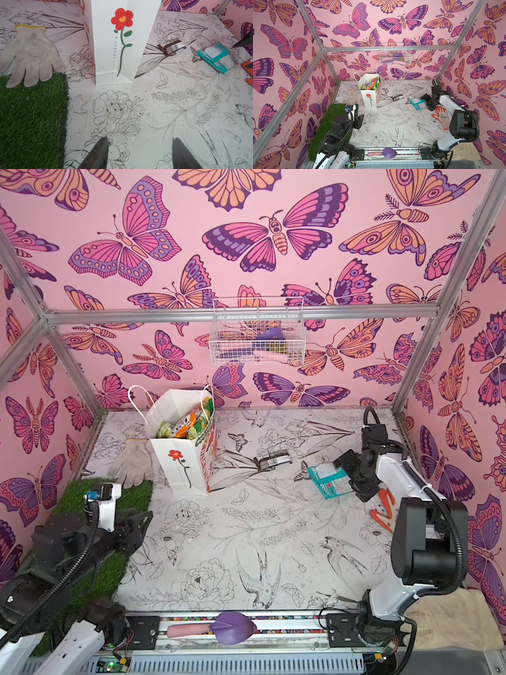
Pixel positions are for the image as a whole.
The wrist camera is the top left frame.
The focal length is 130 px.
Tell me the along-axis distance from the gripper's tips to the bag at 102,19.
Looks like 16.6 centimetres.

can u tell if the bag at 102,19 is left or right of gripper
Looks like left.

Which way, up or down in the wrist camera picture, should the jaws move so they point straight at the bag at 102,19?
Go up to aim at the bag at 102,19.

